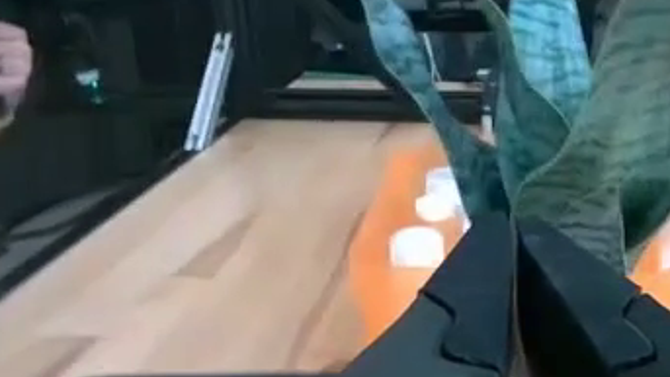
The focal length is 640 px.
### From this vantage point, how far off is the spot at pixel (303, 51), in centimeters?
85.4 cm

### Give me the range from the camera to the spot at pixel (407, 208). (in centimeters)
42.1 cm

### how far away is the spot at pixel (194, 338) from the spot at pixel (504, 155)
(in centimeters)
25.2 cm

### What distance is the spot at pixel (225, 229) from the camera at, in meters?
0.553 m

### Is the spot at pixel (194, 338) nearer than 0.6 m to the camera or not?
Yes

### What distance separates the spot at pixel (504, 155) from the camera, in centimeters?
24.4 cm

